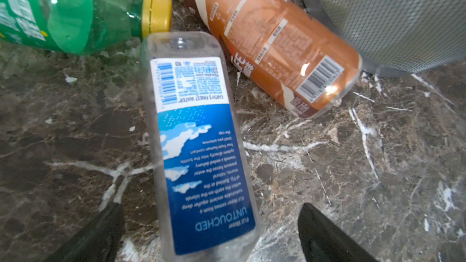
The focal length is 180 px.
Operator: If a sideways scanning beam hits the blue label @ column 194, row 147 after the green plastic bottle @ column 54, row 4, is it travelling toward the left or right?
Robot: right
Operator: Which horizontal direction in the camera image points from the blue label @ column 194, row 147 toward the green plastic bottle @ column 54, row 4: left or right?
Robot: left
